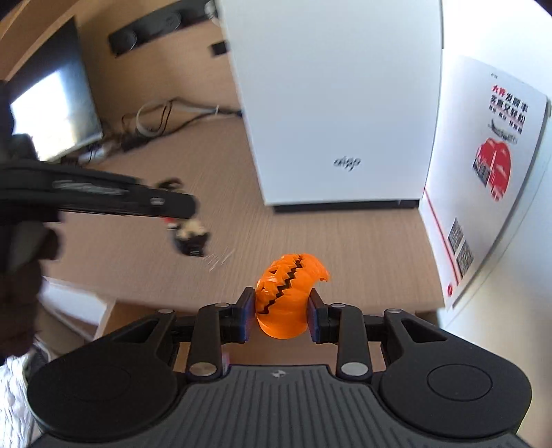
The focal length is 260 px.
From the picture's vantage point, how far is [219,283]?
0.964 ft

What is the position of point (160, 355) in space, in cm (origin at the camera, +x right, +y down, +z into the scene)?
(-3.5, 3.5, 6.3)

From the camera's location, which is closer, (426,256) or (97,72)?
(426,256)

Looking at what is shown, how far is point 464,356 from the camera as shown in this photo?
0.052 metres

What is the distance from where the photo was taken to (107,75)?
1.701 ft

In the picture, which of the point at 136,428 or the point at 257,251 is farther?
the point at 257,251

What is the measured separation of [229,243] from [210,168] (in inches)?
8.62

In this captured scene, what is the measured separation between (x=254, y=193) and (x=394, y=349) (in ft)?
1.171

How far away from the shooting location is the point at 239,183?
1.409 feet

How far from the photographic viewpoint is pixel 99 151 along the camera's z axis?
670 mm

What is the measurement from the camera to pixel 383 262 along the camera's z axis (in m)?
0.277

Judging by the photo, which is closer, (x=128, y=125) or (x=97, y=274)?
(x=97, y=274)

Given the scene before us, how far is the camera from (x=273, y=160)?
0.292m

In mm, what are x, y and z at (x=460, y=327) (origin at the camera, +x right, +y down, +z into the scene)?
(178, 92, 195)

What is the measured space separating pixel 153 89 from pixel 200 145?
0.258 meters

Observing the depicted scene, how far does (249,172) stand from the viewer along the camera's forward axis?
44.4 cm

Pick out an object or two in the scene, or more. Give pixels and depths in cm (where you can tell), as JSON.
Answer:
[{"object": "monitor", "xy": [55, 107]}, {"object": "white computer case", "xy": [328, 103]}, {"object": "orange toothed pumpkin toy", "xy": [288, 293], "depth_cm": 11.8}, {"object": "white printed box", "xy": [483, 172]}]

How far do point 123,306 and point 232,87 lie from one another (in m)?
0.575
